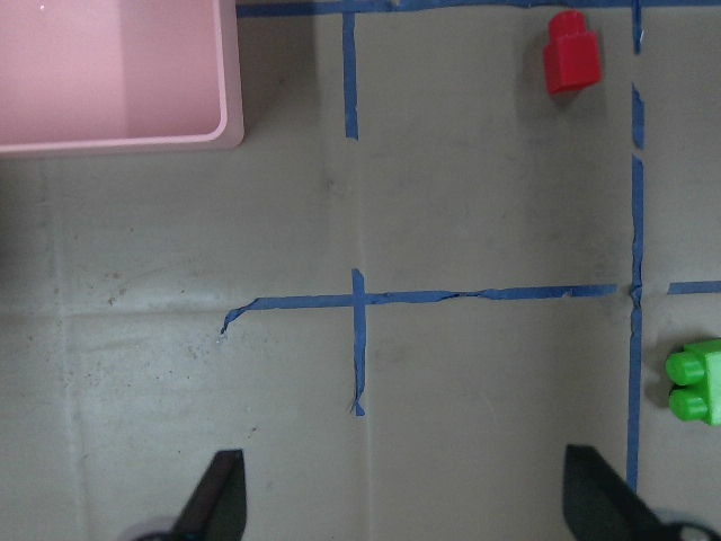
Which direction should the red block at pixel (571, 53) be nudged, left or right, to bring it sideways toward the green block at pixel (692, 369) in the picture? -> right
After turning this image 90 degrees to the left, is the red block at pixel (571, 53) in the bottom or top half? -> top
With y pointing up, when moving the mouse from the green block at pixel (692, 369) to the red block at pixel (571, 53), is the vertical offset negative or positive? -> positive
